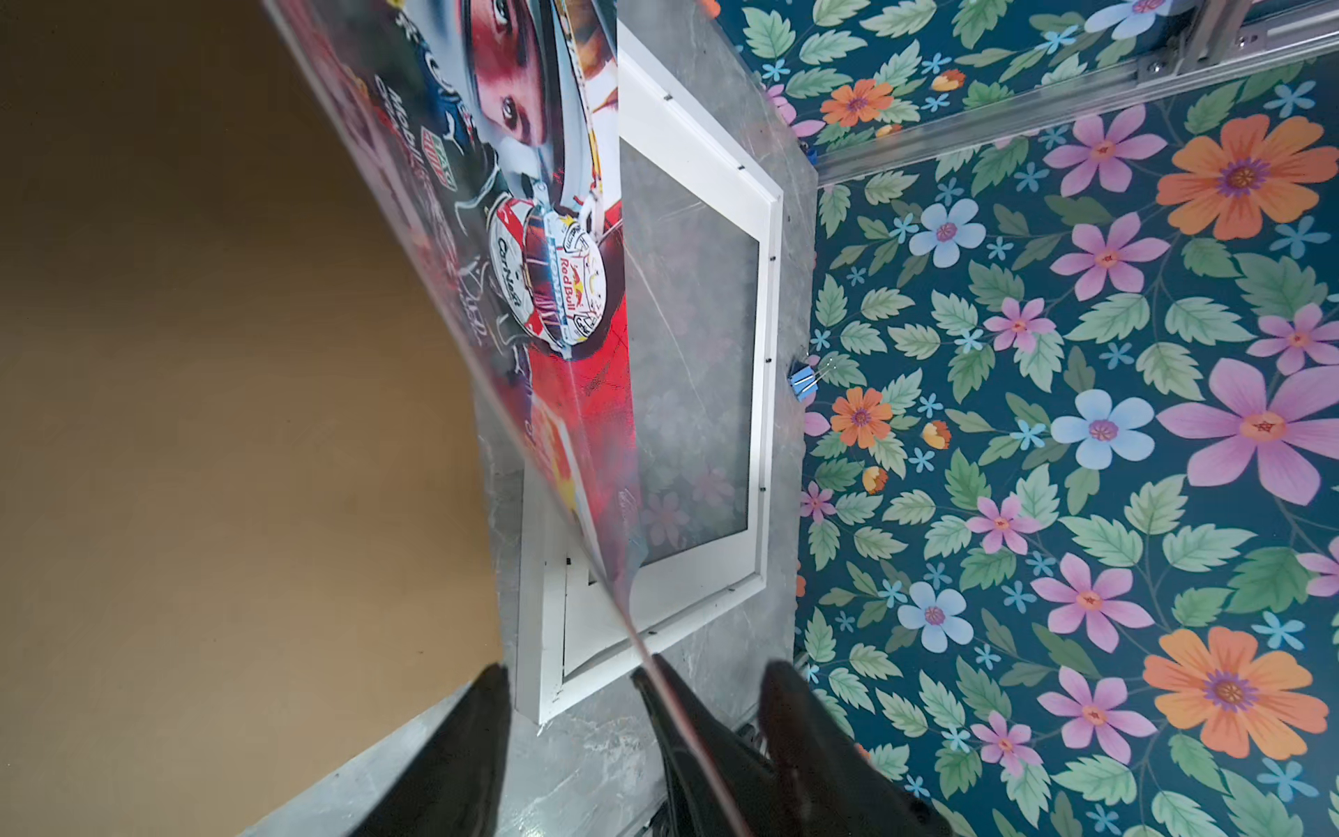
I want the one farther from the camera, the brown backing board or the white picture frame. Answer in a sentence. The white picture frame is the more distant one.
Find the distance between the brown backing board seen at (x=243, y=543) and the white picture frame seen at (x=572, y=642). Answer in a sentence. I'd say 19.6 centimeters.
